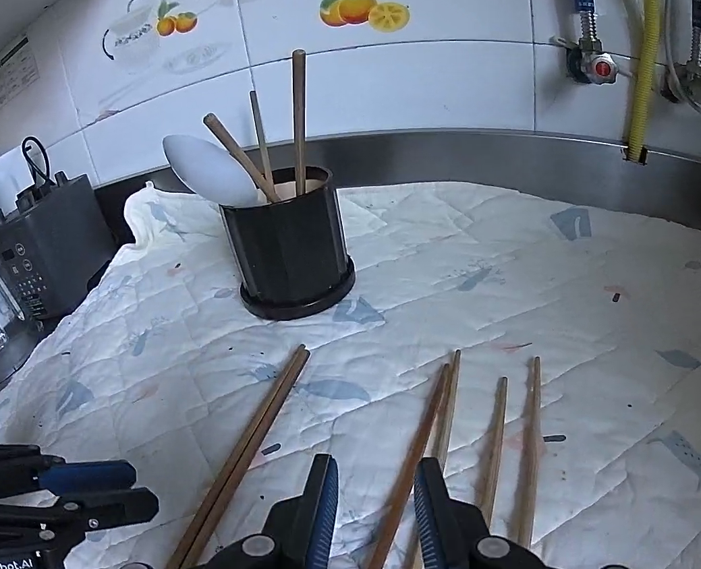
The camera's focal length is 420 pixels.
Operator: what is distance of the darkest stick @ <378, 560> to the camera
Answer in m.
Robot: 0.176 m, roughly.
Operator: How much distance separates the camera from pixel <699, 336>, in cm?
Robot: The camera is 26.5 cm from pixel <699, 336>.
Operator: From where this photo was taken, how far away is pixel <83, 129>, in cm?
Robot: 56.0 cm from the camera.
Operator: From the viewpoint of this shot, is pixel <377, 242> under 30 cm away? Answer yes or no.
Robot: no
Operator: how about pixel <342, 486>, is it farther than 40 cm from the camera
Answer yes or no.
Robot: no
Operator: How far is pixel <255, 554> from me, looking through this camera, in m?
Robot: The camera is 0.066 m from pixel <255, 554>.
